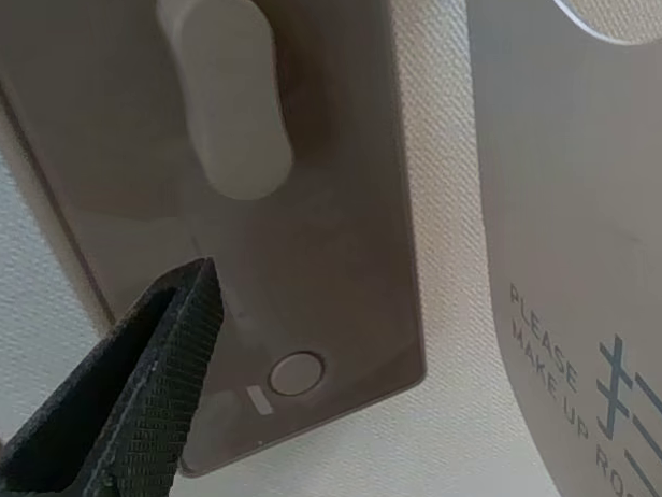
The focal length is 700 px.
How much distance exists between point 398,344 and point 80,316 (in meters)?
0.077

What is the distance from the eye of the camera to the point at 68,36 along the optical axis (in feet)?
0.397

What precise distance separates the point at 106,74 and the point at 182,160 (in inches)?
0.78

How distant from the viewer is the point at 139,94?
12.9cm

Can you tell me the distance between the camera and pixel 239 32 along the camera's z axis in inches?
4.59

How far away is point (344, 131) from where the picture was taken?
14.6cm

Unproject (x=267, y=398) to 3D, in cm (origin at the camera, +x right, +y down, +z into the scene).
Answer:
(-1.6, 3.8, 17.8)

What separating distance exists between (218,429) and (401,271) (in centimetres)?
6.1

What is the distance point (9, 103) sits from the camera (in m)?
0.124

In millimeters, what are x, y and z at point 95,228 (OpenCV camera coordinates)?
(-44, -3, 140)

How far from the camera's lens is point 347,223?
0.159m

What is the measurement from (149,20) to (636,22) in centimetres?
12.4

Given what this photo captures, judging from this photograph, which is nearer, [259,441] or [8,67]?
[8,67]

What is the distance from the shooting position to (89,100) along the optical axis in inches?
5.00

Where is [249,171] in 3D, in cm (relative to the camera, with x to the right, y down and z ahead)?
(-1.4, -1.3, 12.9)

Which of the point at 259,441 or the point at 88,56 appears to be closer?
the point at 88,56

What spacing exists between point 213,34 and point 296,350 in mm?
82

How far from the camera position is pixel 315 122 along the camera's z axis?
0.469ft

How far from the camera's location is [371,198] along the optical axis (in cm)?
15.8

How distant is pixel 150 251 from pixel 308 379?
56 millimetres
